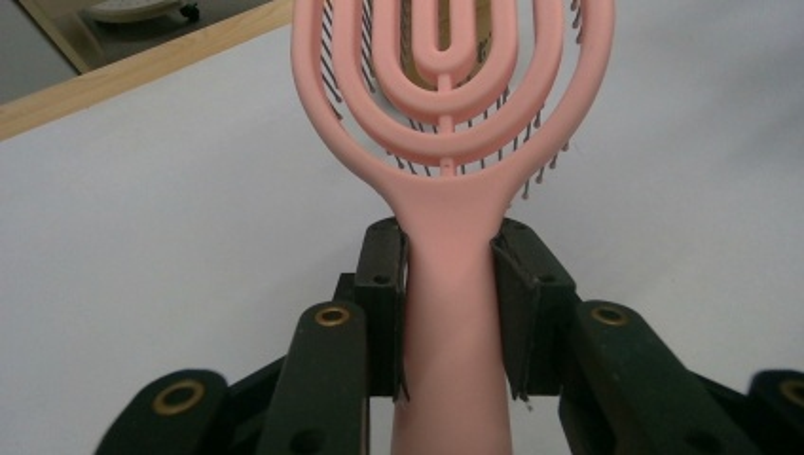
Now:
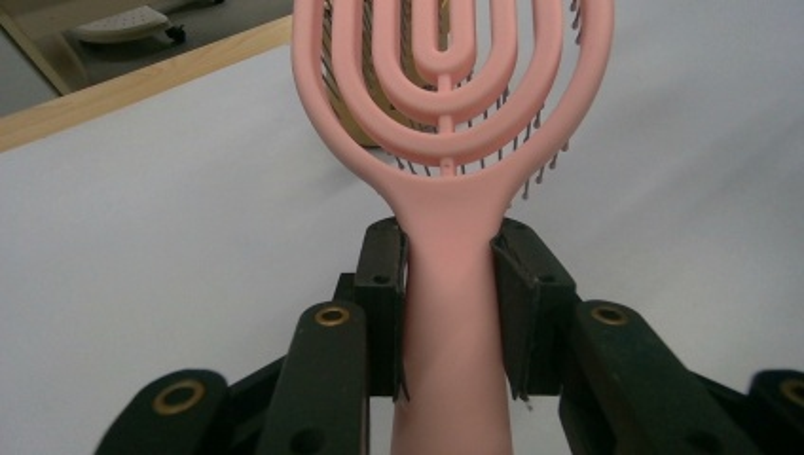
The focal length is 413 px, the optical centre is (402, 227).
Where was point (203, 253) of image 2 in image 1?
[255, 216]
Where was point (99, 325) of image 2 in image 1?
[159, 286]
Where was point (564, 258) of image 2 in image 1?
[623, 219]
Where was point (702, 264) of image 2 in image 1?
[769, 224]
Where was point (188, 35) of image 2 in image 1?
[202, 12]
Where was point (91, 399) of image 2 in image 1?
[159, 355]
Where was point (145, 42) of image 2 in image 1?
[159, 21]
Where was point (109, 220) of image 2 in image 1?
[158, 186]
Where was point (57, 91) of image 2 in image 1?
[77, 70]
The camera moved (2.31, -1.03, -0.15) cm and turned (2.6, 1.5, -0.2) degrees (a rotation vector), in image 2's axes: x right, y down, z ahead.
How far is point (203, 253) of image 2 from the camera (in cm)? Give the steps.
Match in image 1: (255, 216)
Lens distortion: small
Corrected for the turn = (255, 216) rotated by (-2.6, -1.5, 0.2) degrees = (243, 234)
Shift in x = 243 - 203 = 40 px
Pixels from centre = 243 - 402 = -159 px
Depth = (focal length * move right - pixels from centre * move ahead) / shift = (413 * 2.31 - (-159) * (-0.15)) / 40 = (954.03 - 23.85) / 40 = 930.18 / 40 = 23.3 cm
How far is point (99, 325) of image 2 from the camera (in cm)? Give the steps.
Match in image 1: (159, 286)
Lens distortion: small
Corrected for the turn = (159, 286) rotated by (-2.6, -1.5, 0.2) degrees = (142, 305)
Shift in x = 142 - 99 = 43 px
Pixels from centre = 142 - 402 = -260 px
Depth = (focal length * move right - pixels from centre * move ahead) / shift = (413 * 2.31 - (-260) * (-0.15)) / 43 = (954.03 - 39) / 43 = 915.03 / 43 = 21.3 cm
